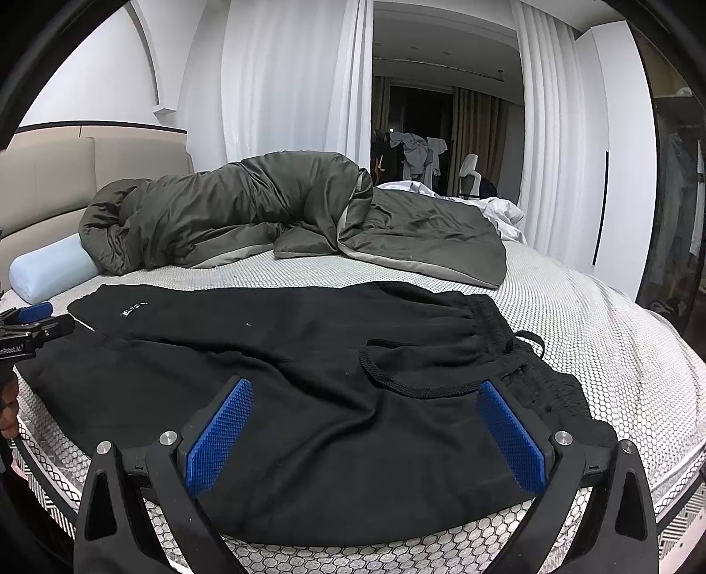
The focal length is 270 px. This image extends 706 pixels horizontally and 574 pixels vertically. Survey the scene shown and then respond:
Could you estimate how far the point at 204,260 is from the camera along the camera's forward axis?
71.5 cm

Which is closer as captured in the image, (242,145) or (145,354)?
(145,354)

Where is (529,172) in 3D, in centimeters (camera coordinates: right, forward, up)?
(119.0, 149.9, 90.2)

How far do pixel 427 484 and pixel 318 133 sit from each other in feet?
6.32

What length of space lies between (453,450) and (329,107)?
76.17 inches

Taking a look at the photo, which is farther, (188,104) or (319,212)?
(188,104)

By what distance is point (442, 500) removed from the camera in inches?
5.27

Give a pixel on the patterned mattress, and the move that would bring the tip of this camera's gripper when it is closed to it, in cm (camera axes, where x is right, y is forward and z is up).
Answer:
(587, 336), offset (39.8, 22.2, -2.8)

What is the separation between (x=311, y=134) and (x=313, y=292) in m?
1.59

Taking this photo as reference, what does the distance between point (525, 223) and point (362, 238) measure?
1505 millimetres

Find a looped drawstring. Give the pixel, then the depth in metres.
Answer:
(411, 389), 0.236 metres

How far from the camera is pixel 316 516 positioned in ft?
0.41

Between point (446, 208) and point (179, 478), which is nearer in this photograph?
point (179, 478)

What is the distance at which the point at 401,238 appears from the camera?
0.78 m

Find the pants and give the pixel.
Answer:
(283,353)

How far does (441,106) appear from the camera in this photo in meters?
3.10

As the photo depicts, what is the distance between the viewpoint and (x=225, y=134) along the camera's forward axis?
145.5 cm

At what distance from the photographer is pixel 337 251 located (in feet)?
2.67

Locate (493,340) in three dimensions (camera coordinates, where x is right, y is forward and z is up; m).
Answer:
(0.171, 0.320, -0.053)

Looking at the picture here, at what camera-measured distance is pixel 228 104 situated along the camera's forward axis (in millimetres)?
1351
